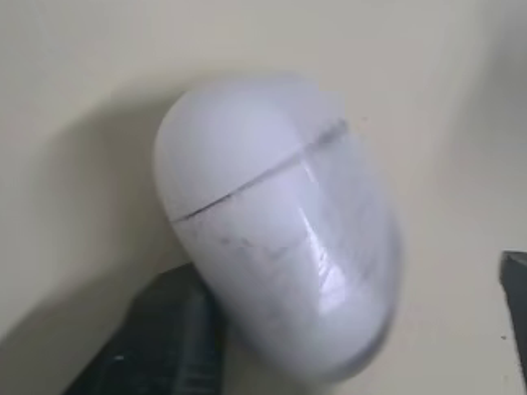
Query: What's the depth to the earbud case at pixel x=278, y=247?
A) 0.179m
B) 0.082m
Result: B
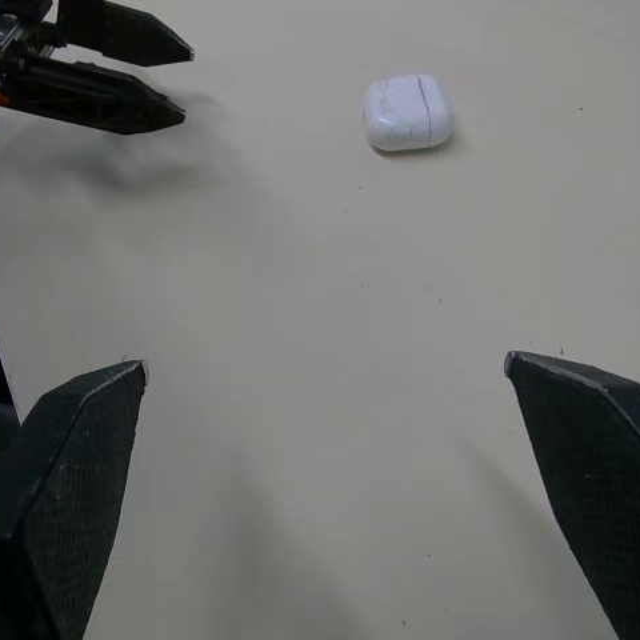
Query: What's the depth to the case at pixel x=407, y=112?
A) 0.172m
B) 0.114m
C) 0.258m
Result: C
